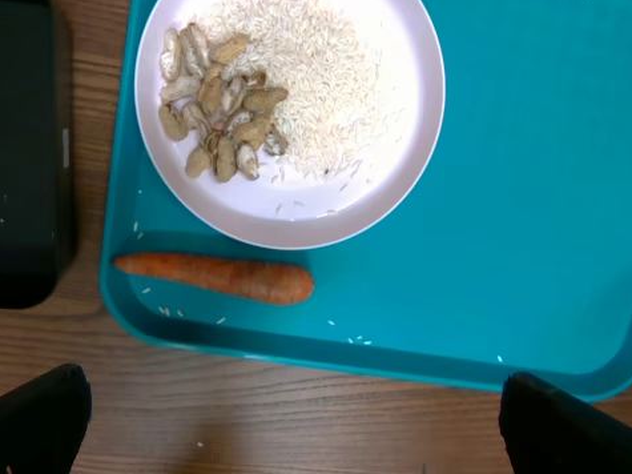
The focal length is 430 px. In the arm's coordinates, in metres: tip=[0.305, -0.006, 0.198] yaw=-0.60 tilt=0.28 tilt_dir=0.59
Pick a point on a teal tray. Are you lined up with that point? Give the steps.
Teal tray: pixel (515, 273)
Going straight down, the gripper lands at: (264, 231)
Error right in the picture ≈ 0.186 m
Error up in the picture ≈ -0.035 m
Picture right, in the arm's axes = (cos(yaw), sin(yaw)) = (cos(-0.60), sin(-0.60)) = (0.825, -0.565)
Picture up, in the arm's axes = (-sin(yaw), cos(yaw)) = (0.565, 0.825)
Move = error right · picture right + error up · picture up = 0.186 · (0.825, -0.565) + (-0.035) · (0.565, 0.825) = (0.134, -0.134) m
New position = tip + move = (0.305, -0.006) + (0.134, -0.134) = (0.439, -0.140) m
Distance to move = √(0.134² + (-0.134)²) = 0.190 m
Lined up (within 0.02 m)? 0.190 ≥ 0.02, so no
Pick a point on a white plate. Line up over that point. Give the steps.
White plate: pixel (300, 213)
Going straight down, the gripper lands at: (264, 231)
Error right in the picture ≈ 0.024 m
Error up in the picture ≈ 0.011 m
Picture right, in the arm's axes = (cos(yaw), sin(yaw)) = (cos(-0.60), sin(-0.60)) = (0.825, -0.565)
Picture up, in the arm's axes = (-sin(yaw), cos(yaw)) = (0.565, 0.825)
Move = error right · picture right + error up · picture up = 0.024 · (0.825, -0.565) + 0.011 · (0.565, 0.825) = (0.026, -0.004) m
New position = tip + move = (0.305, -0.006) + (0.026, -0.004) = (0.331, -0.010) m
Distance to move = √(0.026² + (-0.004)²) = 0.026 m
Lined up to begin with (within 0.02 m)? 0.026 ≥ 0.02, so no
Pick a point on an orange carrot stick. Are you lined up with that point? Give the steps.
Orange carrot stick: pixel (273, 282)
Going straight down, the gripper lands at: (264, 231)
Error right in the picture ≈ 0.005 m
Error up in the picture ≈ -0.029 m
Picture right, in the arm's axes = (cos(yaw), sin(yaw)) = (cos(-0.60), sin(-0.60)) = (0.825, -0.565)
Picture up, in the arm's axes = (-sin(yaw), cos(yaw)) = (0.565, 0.825)
Move = error right · picture right + error up · picture up = 0.005 · (0.825, -0.565) + (-0.029) · (0.565, 0.825) = (-0.012, -0.027) m
New position = tip + move = (0.305, -0.006) + (-0.012, -0.027) = (0.293, -0.033) m
Distance to move = √((-0.012)² + (-0.027)²) = 0.030 m
Lined up (within 0.02 m)? 0.030 ≥ 0.02, so no
